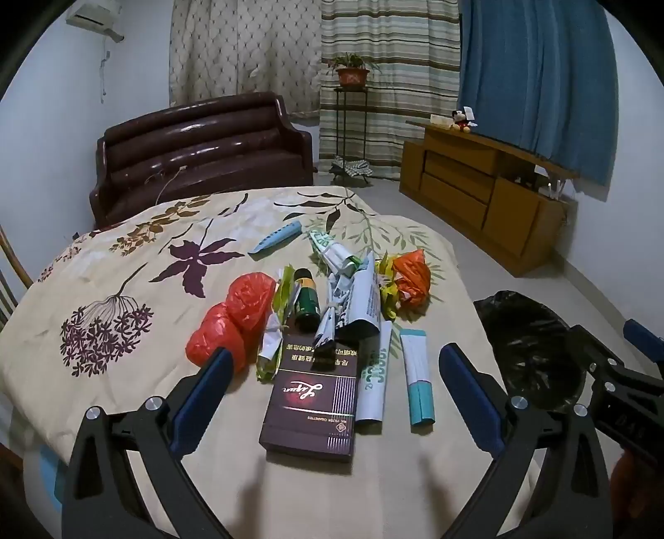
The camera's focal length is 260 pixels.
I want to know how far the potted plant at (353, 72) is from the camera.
Estimated at 161.2 cm.
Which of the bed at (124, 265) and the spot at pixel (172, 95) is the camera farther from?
the spot at pixel (172, 95)
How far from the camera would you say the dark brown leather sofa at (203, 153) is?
183.2 cm.
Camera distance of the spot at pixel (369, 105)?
Maybe 202.8 cm.
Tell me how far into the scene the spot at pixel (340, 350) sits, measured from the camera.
It's about 17.8 cm away.
